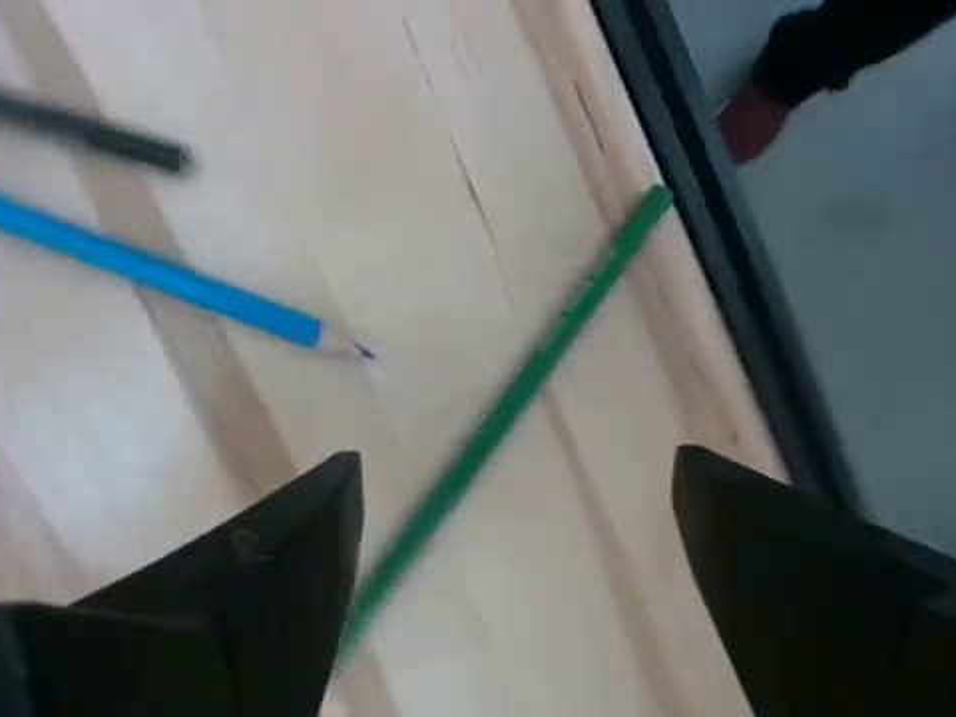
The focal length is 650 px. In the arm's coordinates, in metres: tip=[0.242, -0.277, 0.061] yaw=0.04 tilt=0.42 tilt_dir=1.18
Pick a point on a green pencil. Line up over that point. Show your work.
Green pencil: at (510, 409)
Where the gripper would land: (450, 443)
Offset right in the image: about 0.016 m
Offset up in the image: about 0.008 m
Image right, in the arm's axes = (cos(yaw), sin(yaw)) = (cos(0.04), sin(0.04)) = (0.999, 0.040)
Image up, in the arm's axes = (-sin(yaw), cos(yaw)) = (-0.040, 0.999)
Move = offset right * image right + offset up * image up = 0.016 * (0.999, 0.040) + 0.008 * (-0.040, 0.999) = (0.016, 0.009) m
Target = tip + move = (0.242, -0.277) + (0.016, 0.009) = (0.258, -0.268) m
Length of the move = sqrt(0.016^2 + 0.009^2) = 0.018 m
Lined up to begin with (within 0.02 m)? 0.018 < 0.02, so yes
